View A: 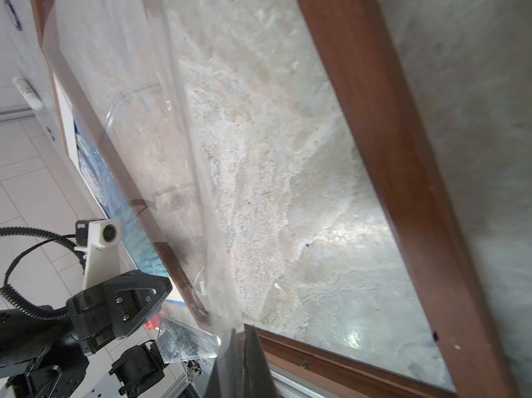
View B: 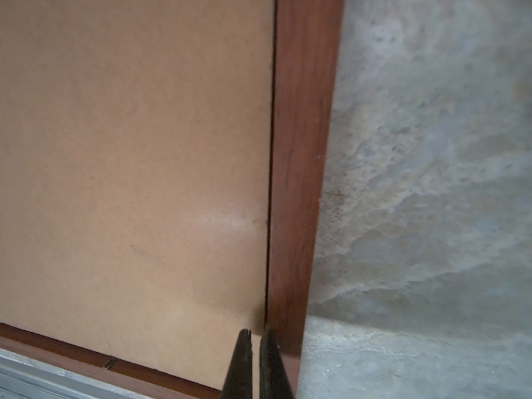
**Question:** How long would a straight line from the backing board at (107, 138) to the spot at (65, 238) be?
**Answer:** As the crow flies, the backing board at (107, 138) to the spot at (65, 238) is 63 mm.

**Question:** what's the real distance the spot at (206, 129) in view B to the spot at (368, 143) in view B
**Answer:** From the spot at (206, 129) in view B to the spot at (368, 143) in view B it is 52 mm.

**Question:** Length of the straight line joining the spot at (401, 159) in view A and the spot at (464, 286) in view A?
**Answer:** The vector from the spot at (401, 159) in view A to the spot at (464, 286) in view A has a length of 51 mm.

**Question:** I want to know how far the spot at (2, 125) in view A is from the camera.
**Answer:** The depth of the spot at (2, 125) in view A is 644 mm.

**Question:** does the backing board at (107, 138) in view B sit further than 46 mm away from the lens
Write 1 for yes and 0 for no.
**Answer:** 1

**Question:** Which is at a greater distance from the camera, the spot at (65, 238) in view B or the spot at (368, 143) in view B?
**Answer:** Seen from the camera, of the spot at (65, 238) in view B and the spot at (368, 143) in view B the further one is the spot at (65, 238) in view B.

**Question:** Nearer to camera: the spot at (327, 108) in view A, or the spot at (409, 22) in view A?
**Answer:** Looking at the spot at (327, 108) in view A and the spot at (409, 22) in view A, the camera sits closer to the spot at (409, 22) in view A.

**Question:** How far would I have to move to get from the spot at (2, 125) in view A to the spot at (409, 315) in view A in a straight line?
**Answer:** Straight-line distance, the spot at (2, 125) in view A to the spot at (409, 315) in view A: 1089 mm.

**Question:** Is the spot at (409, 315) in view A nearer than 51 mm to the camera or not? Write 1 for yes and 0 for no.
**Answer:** 0

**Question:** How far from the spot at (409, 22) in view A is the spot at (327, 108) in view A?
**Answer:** Measured in 3D, the distance from the spot at (327, 108) in view A to the spot at (409, 22) in view A is 35 mm.

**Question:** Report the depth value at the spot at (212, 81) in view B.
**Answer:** The spot at (212, 81) in view B appears at a camera distance of 68 mm.

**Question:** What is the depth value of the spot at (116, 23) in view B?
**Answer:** Looking through the camera, the spot at (116, 23) in view B is about 67 mm away.

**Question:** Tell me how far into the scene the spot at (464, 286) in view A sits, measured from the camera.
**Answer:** The picture puts the spot at (464, 286) in view A at a depth of 91 mm.

